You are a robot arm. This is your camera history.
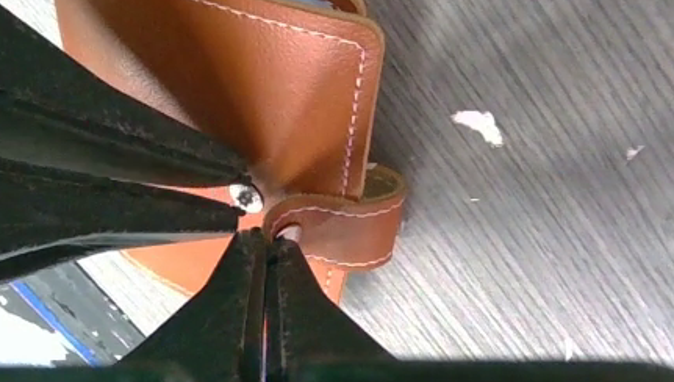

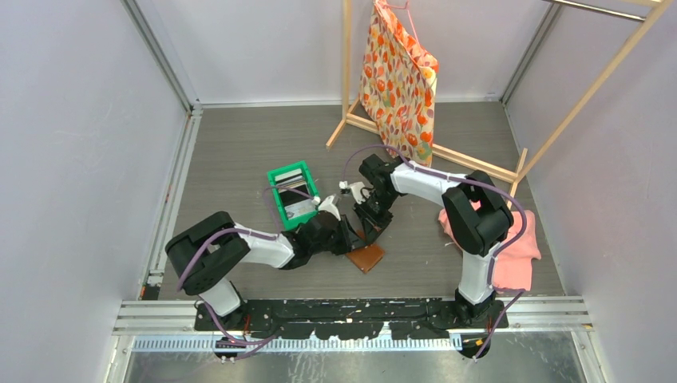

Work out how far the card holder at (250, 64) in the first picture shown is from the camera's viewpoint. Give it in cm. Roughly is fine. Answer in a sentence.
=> The depth is 12 centimetres.
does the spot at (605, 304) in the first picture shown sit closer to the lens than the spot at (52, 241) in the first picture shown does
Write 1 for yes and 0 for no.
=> 0
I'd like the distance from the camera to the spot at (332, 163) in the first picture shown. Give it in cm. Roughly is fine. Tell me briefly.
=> About 13 centimetres.
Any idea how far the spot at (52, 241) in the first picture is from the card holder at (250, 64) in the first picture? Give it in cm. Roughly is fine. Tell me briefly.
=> ~5 centimetres
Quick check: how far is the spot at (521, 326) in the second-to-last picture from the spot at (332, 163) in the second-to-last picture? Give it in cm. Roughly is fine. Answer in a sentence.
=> That's roughly 7 centimetres.
